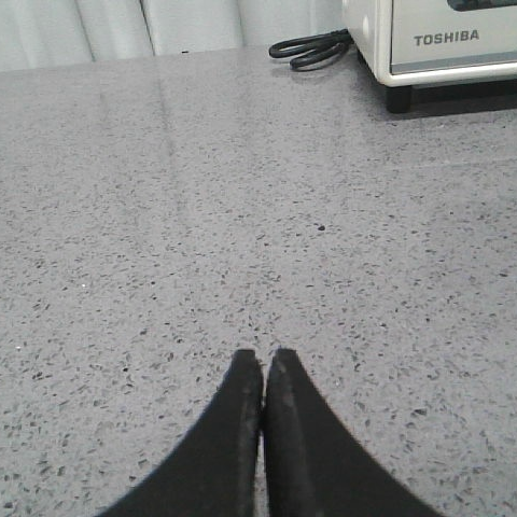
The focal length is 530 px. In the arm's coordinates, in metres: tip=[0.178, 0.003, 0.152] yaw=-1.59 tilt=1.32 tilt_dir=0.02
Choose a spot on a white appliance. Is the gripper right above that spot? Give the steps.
White appliance: at (413, 42)
Where the gripper would land: (279, 514)
Error right in the image ≈ 0.097 m
Error up in the image ≈ 0.283 m
Image right, in the arm's axes = (cos(yaw), sin(yaw)) = (cos(-1.59), sin(-1.59)) = (-0.019, -1.000)
Image up, in the arm's axes = (-sin(yaw), cos(yaw)) = (1.000, -0.019)
Move = error right × image right + error up × image up = 0.097 × (-0.019, -1.000) + 0.283 × (1.000, -0.019) = (0.281, -0.102) m
Goal = tip + move = (0.178, 0.003) + (0.281, -0.102) = (0.459, -0.099) m
Distance to move = √(0.281² + (-0.102)²) = 0.299 m
Lined up (within 0.02 m)? 0.299 ≥ 0.02, so no
